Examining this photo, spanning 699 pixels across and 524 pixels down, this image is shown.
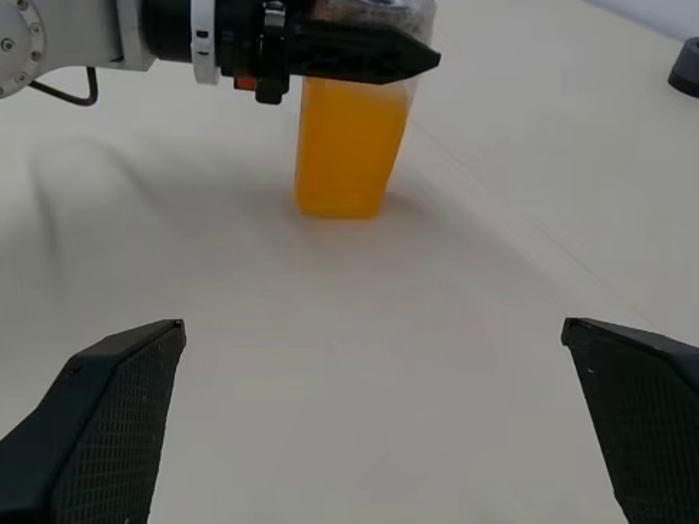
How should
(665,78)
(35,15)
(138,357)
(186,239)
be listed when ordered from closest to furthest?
(138,357) < (35,15) < (186,239) < (665,78)

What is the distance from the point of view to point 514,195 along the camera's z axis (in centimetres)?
36.6

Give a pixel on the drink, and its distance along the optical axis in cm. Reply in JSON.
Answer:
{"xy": [353, 141], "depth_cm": 30.4}

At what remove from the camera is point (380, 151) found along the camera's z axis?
311 mm

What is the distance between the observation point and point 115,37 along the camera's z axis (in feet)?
0.834

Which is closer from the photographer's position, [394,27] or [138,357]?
[138,357]

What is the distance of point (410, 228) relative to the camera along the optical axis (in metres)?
0.333

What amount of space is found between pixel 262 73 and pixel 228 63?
1.7cm

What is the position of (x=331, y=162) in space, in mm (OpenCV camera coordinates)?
(-10, -54, 312)

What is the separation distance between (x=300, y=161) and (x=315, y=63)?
0.073 meters

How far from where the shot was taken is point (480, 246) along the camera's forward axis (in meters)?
0.324

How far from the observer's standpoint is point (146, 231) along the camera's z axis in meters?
0.313

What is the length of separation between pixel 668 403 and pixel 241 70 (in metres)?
0.233

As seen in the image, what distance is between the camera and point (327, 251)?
311mm

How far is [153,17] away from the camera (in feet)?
0.819

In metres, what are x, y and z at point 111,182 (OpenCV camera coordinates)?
(-0.148, -0.049, 0.345)

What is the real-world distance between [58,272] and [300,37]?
0.169 meters

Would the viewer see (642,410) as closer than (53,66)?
Yes
